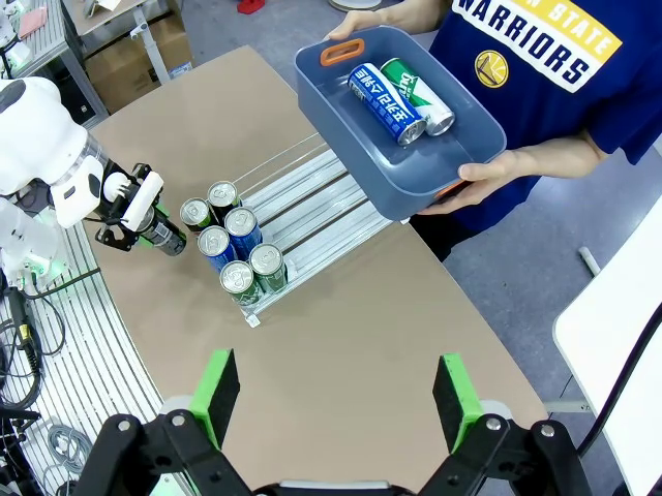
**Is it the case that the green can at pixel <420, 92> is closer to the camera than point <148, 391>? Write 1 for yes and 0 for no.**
1

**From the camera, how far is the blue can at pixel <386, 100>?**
~50.0 centimetres

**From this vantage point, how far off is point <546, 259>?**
~171.0 centimetres

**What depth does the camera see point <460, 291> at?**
~70.8 centimetres

